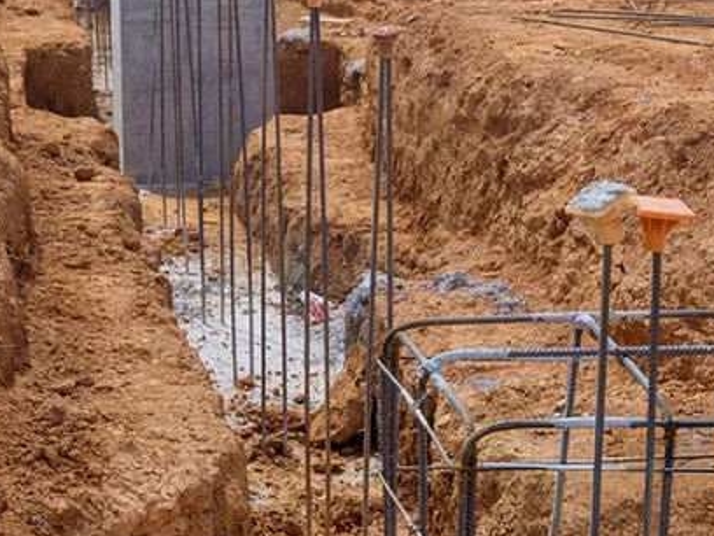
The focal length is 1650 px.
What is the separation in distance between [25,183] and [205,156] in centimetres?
628

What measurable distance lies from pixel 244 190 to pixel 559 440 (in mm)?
6213

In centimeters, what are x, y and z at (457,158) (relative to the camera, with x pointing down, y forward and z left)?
(-72, 1088, -66)

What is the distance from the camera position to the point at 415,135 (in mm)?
11652

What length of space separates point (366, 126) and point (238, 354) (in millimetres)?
2524

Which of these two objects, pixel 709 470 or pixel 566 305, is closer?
pixel 709 470

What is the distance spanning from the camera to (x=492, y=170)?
10.4 meters

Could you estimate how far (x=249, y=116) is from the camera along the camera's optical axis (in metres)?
15.5

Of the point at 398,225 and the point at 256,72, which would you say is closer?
the point at 398,225

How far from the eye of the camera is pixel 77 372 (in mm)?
7107

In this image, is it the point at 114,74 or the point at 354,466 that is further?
the point at 114,74

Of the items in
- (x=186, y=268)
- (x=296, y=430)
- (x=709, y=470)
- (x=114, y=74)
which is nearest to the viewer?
(x=709, y=470)

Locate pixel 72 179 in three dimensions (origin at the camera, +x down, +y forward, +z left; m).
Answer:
(-0.55, 10.23, 1.77)

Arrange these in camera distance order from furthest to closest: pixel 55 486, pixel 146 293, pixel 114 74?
pixel 114 74 → pixel 146 293 → pixel 55 486

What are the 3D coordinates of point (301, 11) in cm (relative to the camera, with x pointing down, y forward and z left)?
(-255, 1641, 55)

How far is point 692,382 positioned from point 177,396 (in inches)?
96.5

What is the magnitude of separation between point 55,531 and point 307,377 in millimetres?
3074

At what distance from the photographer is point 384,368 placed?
200 inches

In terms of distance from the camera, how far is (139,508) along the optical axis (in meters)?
5.99

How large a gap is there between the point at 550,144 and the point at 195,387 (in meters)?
3.38

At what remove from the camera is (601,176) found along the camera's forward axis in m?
9.07

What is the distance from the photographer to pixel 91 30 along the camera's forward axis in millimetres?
19512

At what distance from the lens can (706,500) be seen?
24.1 ft
